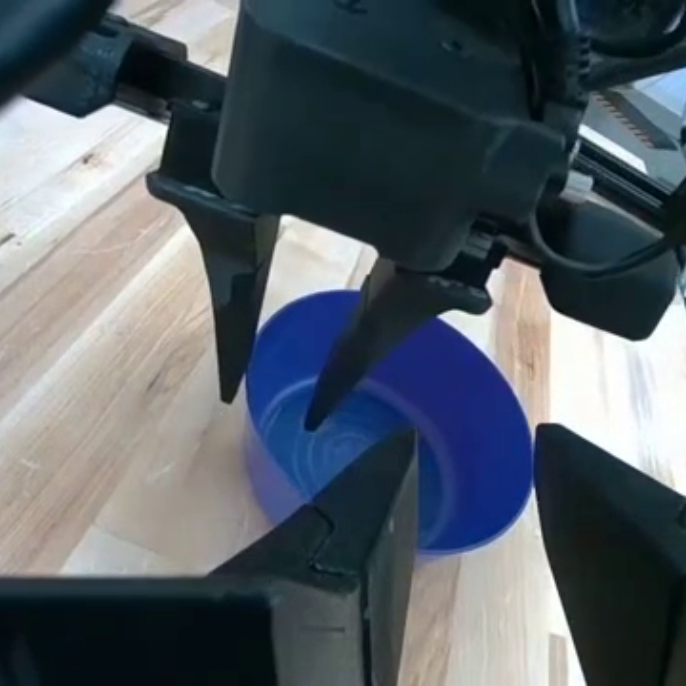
Distance from the claw tips to the blue bowl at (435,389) is estimated at 0.185 meters.
